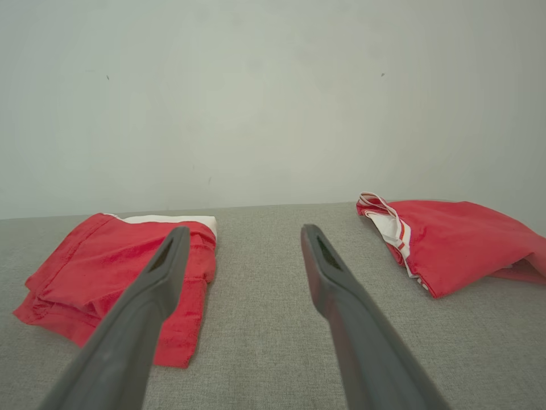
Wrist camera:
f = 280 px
> Looking at this photo, what's the depth of the point at column 236, row 23 (mm)? A rough figure will do.
557
> Looking at this photo, what's the depth of the point at column 287, row 292 (mm)? A rough figure will do.
278
> Looking at this photo, what's the depth of the point at column 61, row 49 (mm)? A rough figure will do.
570
